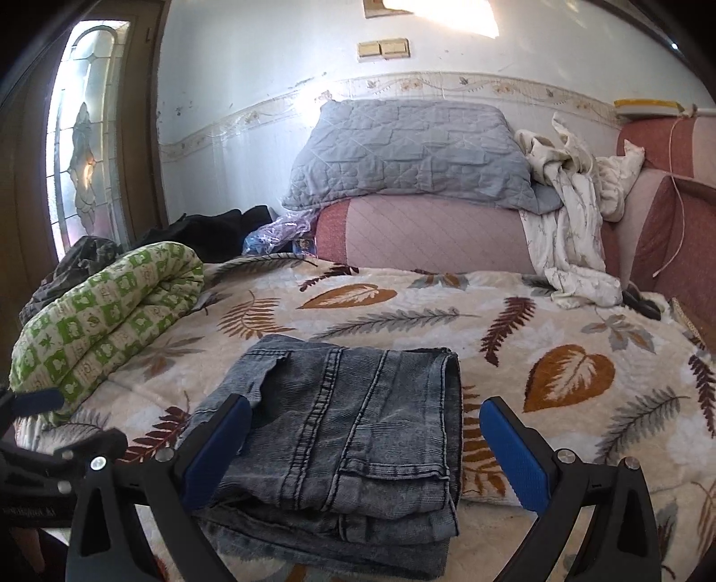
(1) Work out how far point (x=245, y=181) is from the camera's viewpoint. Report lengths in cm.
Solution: 92.2 cm.
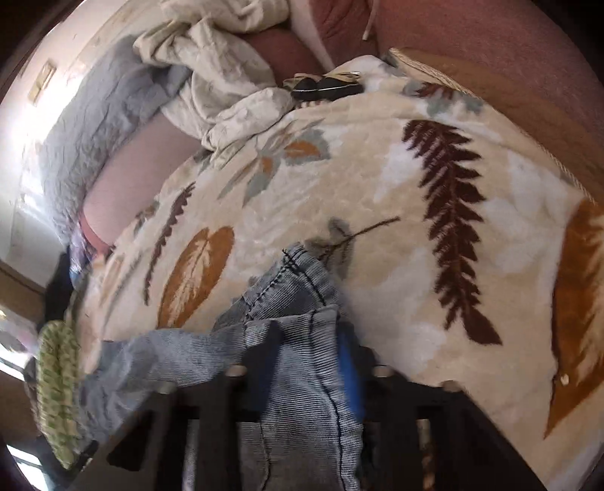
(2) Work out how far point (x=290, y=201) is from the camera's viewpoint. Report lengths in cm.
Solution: 22.4 cm.
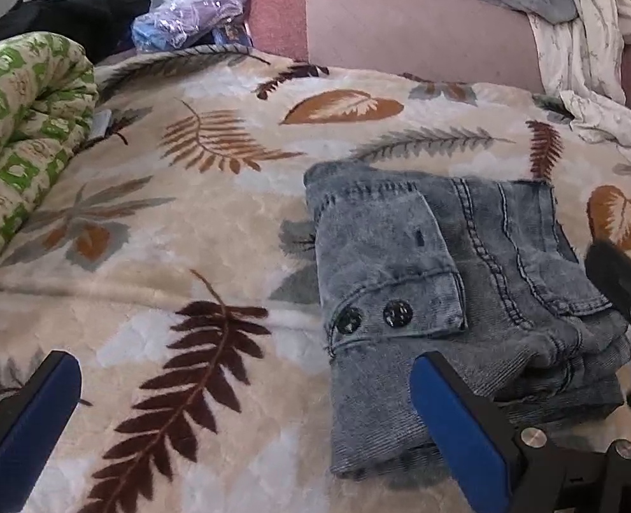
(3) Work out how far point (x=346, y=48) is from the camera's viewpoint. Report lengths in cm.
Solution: 57.3 cm.
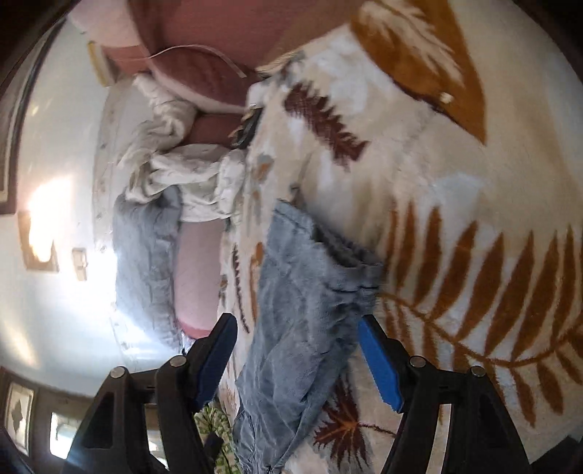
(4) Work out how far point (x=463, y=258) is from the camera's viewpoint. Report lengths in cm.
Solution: 8.4 cm.
